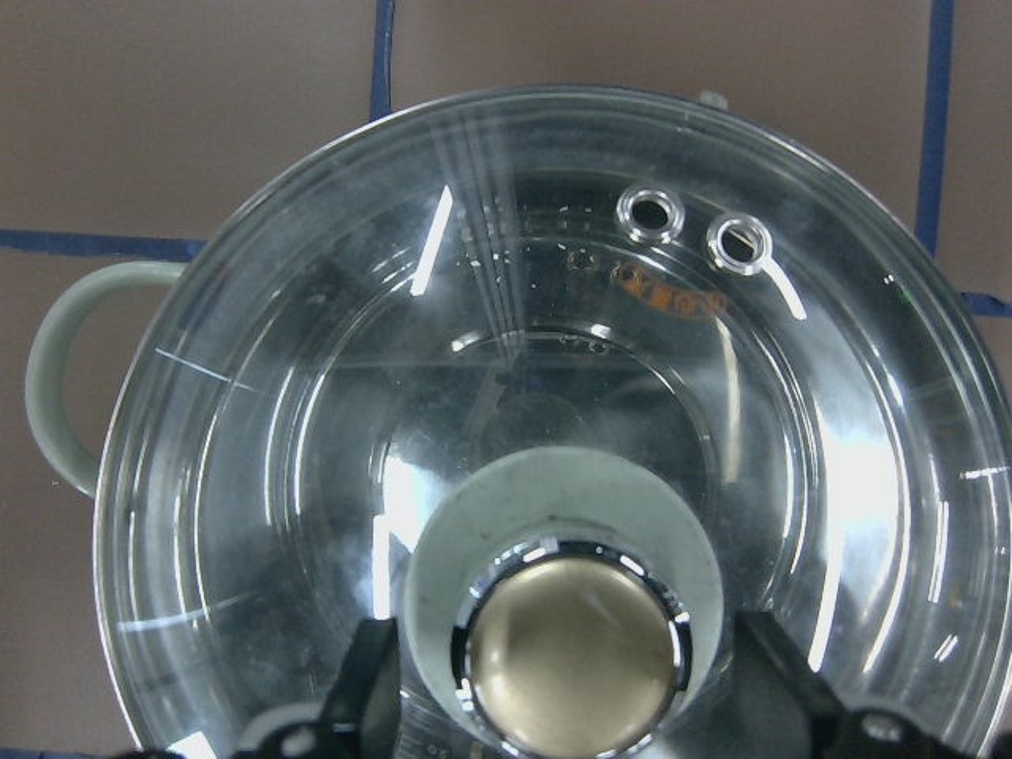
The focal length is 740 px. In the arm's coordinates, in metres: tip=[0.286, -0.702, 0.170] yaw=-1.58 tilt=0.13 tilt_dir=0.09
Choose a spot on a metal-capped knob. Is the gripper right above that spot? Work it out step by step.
Metal-capped knob: at (573, 650)
Going straight down, the gripper lands at: (563, 644)
Error right in the image ≈ 0.001 m
Error up in the image ≈ 0.009 m
Image right, in the arm's axes = (cos(yaw), sin(yaw)) = (cos(-1.58), sin(-1.58)) = (-0.009, -1.000)
Image up, in the arm's axes = (-sin(yaw), cos(yaw)) = (1.000, -0.009)
Move = error right · image right + error up · image up = 0.001 · (-0.009, -1.000) + 0.009 · (1.000, -0.009) = (0.009, -0.001) m
Target = tip + move = (0.286, -0.702) + (0.009, -0.001) = (0.295, -0.703) m
Length of the move = √(0.009² + (-0.001)²) = 0.009 m
Lined up (within 0.02 m)? 0.009 < 0.02, so yes
